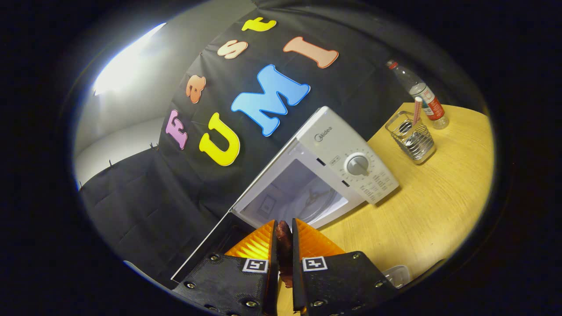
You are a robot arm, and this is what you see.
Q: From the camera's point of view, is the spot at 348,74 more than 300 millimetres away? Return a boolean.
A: True
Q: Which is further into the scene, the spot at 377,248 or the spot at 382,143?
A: Of the pair the spot at 377,248 and the spot at 382,143, the one farther out is the spot at 382,143.
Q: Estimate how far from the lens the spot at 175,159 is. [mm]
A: Looking through the camera, the spot at 175,159 is about 958 millimetres away.
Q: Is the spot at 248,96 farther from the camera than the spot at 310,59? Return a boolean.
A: True
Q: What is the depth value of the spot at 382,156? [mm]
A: The image puts the spot at 382,156 at a depth of 362 millimetres.
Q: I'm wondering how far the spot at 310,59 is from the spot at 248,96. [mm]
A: A string stretched from the spot at 248,96 to the spot at 310,59 would measure 383 millimetres.
